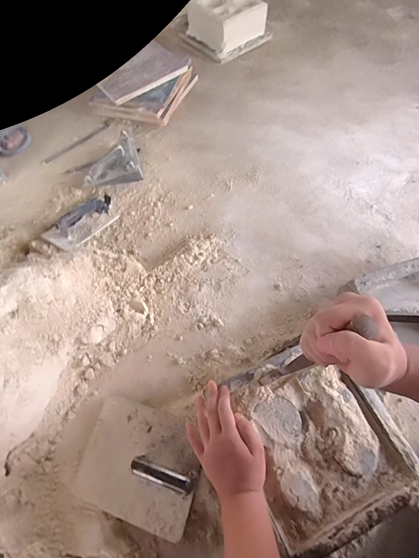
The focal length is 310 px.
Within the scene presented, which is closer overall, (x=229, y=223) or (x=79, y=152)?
(x=229, y=223)

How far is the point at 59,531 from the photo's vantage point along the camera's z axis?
493mm

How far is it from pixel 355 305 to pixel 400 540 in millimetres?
507

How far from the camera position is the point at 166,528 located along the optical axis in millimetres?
491

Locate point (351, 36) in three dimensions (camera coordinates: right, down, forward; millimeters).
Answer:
(480, -819, 1017)

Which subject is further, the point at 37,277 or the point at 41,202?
the point at 41,202

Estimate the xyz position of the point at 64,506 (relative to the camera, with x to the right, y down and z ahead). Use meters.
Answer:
(-0.239, 0.375, 0.512)

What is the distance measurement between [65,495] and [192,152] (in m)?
0.812

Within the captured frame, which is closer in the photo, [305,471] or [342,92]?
[305,471]

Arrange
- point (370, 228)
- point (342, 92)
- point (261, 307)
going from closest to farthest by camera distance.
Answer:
point (261, 307) → point (370, 228) → point (342, 92)

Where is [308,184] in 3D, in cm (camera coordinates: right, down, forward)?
(25.0, -24.0, 77.2)

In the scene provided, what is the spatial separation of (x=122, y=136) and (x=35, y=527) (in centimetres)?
84.2

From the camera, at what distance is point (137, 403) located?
578 mm

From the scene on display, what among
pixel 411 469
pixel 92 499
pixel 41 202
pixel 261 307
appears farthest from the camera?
pixel 41 202

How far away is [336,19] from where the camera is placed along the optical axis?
41.89 inches

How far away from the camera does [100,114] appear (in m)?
0.923

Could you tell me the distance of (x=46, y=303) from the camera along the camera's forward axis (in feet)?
1.847

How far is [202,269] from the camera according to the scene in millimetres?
705

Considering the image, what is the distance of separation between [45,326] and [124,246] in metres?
0.271

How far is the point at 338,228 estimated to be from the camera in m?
0.728

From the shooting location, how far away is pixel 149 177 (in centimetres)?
83.7

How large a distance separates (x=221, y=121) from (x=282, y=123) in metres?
0.174

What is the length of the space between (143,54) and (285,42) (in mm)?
502
